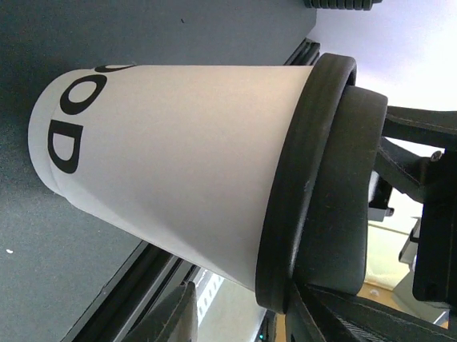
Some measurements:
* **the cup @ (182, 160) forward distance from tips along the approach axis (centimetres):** 1.0
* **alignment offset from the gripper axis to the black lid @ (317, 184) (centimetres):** right by 1.9, then up by 4.0
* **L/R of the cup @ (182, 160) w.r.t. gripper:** left
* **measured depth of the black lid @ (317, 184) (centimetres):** 7.8
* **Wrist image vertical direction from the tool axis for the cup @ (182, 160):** up
